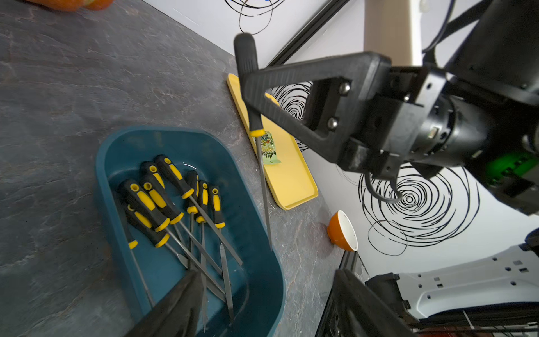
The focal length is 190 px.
Input: By how much, and which way, is the glossy teal storage box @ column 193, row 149 off to the side of the gripper? Report lengths in mm. Roughly is fine.
Output: The side-to-side move that centers the gripper on the glossy teal storage box is 110 millimetres left.
Input: if the hand moves 130 millimetres straight ahead, does it still fall short of the glossy teal storage box
Yes or no?
Output: yes
